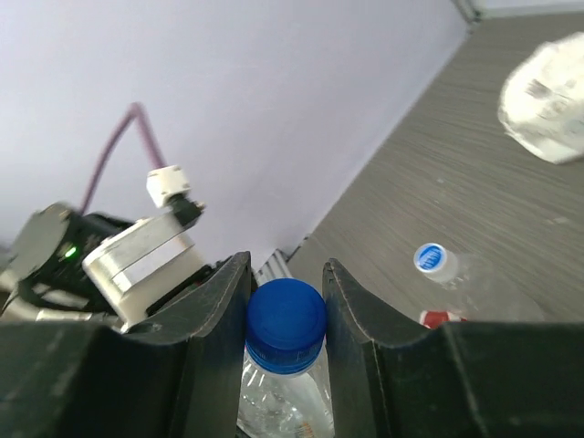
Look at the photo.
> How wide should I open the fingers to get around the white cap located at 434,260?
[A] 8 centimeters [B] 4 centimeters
B
